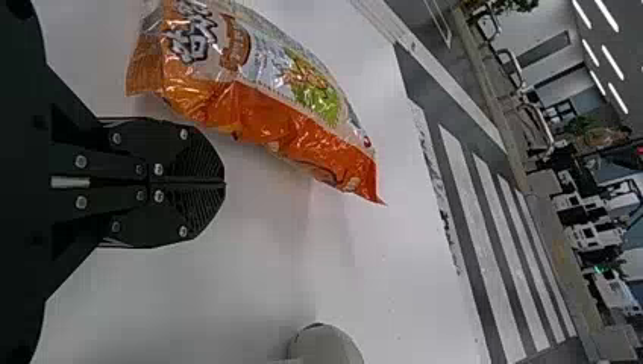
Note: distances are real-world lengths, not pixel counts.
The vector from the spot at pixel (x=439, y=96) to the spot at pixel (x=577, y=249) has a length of 6.34m.
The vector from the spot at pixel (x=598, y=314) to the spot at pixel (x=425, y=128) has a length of 5.70m.
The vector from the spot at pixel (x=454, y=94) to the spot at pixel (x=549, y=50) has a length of 10.97m.
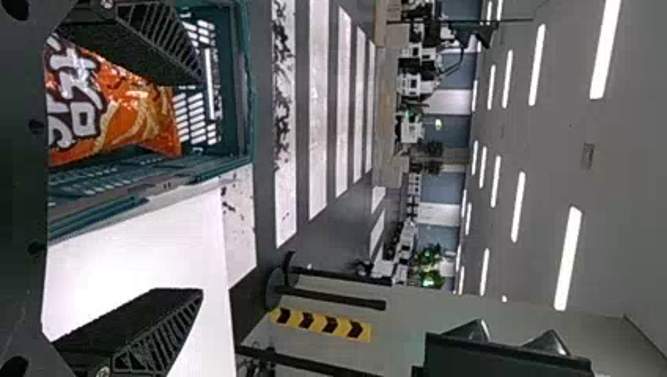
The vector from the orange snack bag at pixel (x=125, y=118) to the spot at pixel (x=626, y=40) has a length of 4.01m.
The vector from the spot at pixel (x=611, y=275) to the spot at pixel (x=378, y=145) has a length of 4.46m.
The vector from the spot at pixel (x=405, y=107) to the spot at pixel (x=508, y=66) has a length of 2.73m.
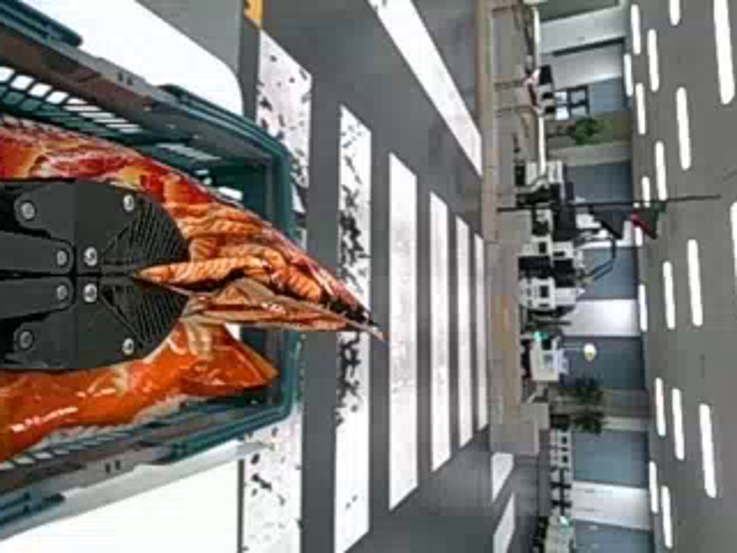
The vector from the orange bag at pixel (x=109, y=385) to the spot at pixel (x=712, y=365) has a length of 8.14m.
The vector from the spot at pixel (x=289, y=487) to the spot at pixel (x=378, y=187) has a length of 1.79m.
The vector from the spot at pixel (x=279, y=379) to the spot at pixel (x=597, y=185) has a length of 15.67m.
